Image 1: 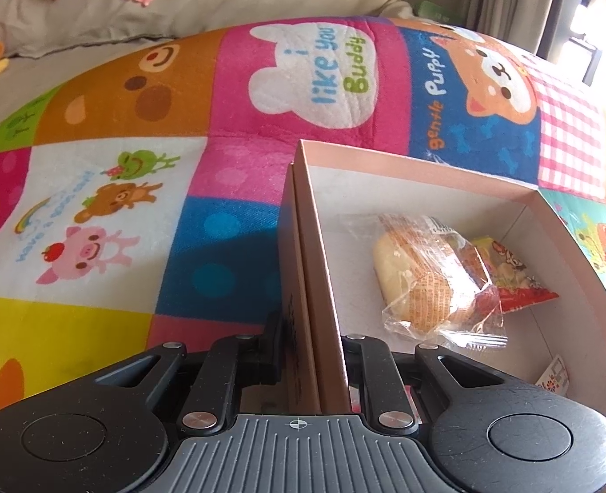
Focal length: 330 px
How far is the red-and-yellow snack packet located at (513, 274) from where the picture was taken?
~203 millimeters
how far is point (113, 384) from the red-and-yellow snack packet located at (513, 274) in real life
~241 millimeters
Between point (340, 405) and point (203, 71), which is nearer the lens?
Point (340, 405)
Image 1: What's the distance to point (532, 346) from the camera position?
~179 millimeters
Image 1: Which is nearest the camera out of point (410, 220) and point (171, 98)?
Point (410, 220)
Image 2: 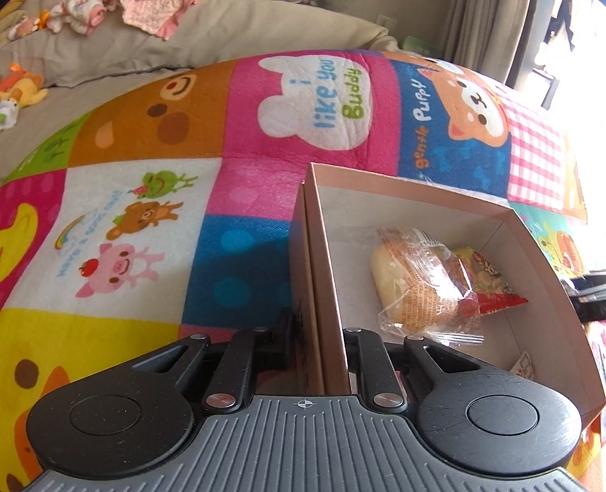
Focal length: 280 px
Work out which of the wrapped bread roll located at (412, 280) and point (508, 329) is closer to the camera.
The wrapped bread roll located at (412, 280)
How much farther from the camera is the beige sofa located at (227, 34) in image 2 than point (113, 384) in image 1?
592 millimeters
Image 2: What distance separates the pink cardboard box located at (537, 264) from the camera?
~175 millimeters
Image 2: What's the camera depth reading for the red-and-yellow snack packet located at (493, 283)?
~199 millimeters
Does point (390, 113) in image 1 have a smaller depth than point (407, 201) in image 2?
No
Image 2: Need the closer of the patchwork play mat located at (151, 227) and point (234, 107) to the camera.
The patchwork play mat located at (151, 227)
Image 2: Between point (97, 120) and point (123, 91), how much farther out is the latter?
~338 millimeters
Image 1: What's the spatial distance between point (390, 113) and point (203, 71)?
~188 millimeters
